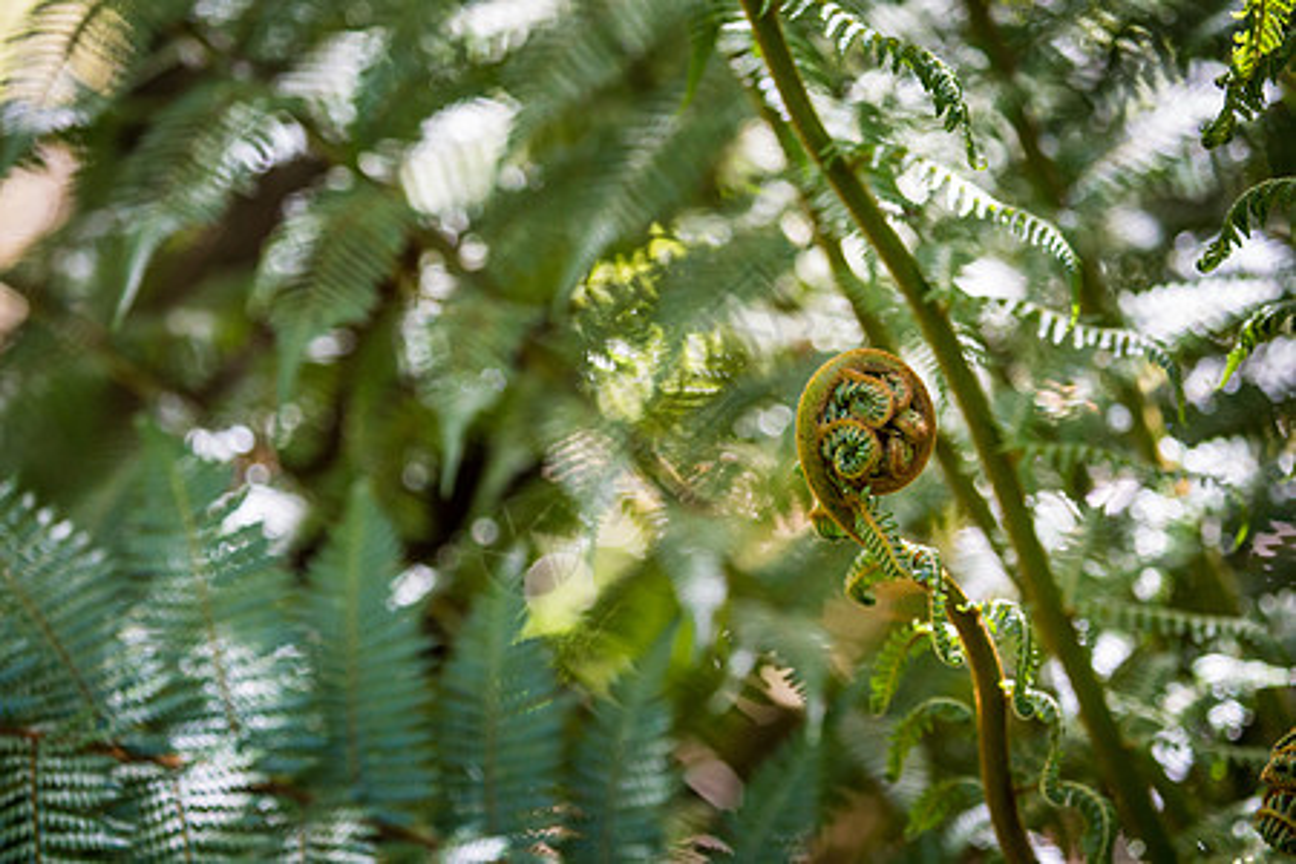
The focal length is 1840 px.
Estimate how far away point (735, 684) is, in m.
0.883
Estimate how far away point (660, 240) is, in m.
0.937
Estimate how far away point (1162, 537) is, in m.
0.755
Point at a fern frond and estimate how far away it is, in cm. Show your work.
Location: (370, 669)
Endpoints: (352, 491), (387, 819)
Size in pixels = sqrt((387 - 352)**2 + (819 - 491)**2) = 330 px
Actual size ~ 13.2 cm
Depth = focal length * actual size / size in pixels = 1840 * 13.2 / 330 = 73.6 cm
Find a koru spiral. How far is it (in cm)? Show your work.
Location: (862, 427)
Endpoints: (833, 514), (888, 355)
Size in pixels = sqrt((888 - 833)**2 + (514 - 355)**2) = 168 px
Actual size ~ 4.7 cm
Depth = focal length * actual size / size in pixels = 1840 * 4.7 / 168 = 51.5 cm
